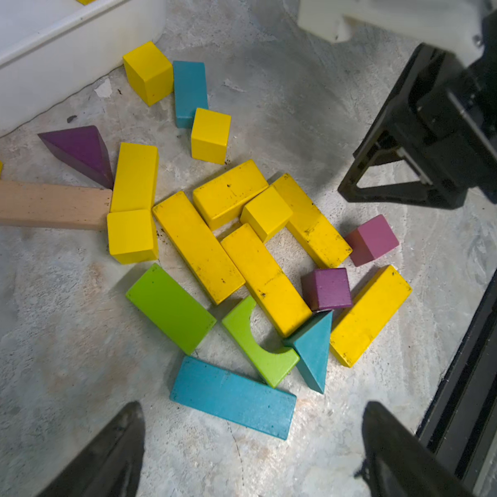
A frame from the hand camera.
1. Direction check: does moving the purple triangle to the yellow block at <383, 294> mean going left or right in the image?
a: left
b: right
b
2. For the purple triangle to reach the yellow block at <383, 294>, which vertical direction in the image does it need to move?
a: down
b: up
a
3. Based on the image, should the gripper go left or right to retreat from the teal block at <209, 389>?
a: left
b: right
b
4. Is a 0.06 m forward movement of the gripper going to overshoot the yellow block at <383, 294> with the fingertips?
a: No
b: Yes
a
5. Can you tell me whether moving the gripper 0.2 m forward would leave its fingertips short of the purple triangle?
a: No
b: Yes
a
